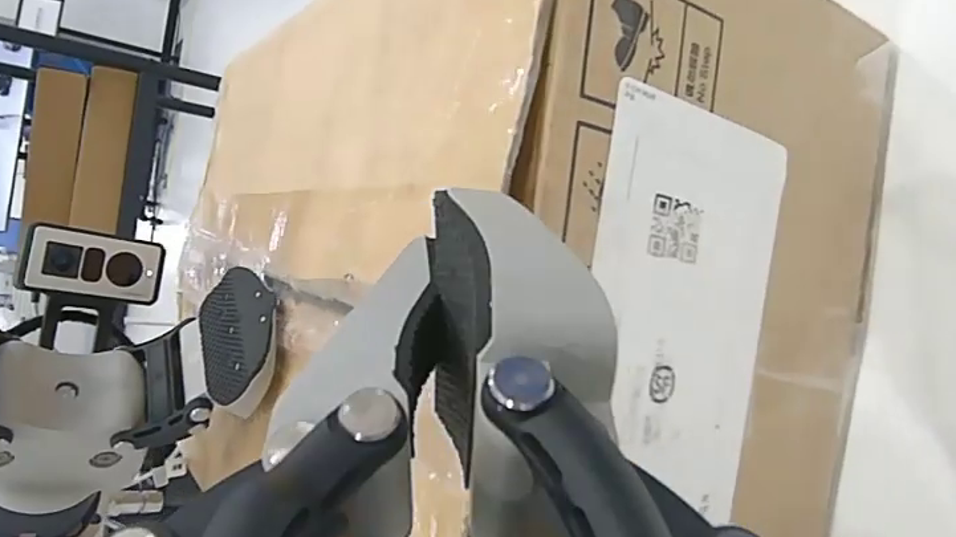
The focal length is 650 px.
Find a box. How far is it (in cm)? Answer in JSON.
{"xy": [566, 7], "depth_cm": 15.3}
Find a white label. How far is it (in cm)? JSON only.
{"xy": [690, 202], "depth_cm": 17.9}
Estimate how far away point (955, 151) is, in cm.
20.7
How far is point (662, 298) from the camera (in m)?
0.18
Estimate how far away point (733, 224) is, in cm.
18.9
